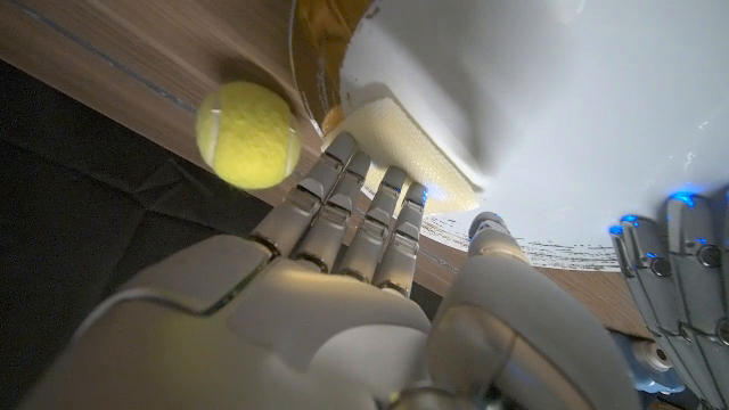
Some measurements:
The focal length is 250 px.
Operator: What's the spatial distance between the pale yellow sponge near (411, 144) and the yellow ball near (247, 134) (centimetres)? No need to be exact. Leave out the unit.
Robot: 9
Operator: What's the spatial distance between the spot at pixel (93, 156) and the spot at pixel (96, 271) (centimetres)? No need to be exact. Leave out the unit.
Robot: 17
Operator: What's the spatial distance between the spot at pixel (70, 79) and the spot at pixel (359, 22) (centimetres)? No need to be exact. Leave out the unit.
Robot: 36
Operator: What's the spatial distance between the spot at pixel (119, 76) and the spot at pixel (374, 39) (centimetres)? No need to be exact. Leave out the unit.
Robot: 26
